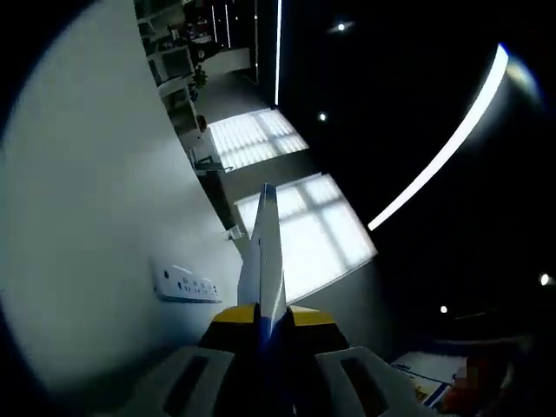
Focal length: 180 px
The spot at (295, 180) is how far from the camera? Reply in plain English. 3.24 m or so.
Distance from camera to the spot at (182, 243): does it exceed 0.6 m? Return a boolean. False
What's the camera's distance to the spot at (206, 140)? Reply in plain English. It's roughly 3.75 m from the lens.
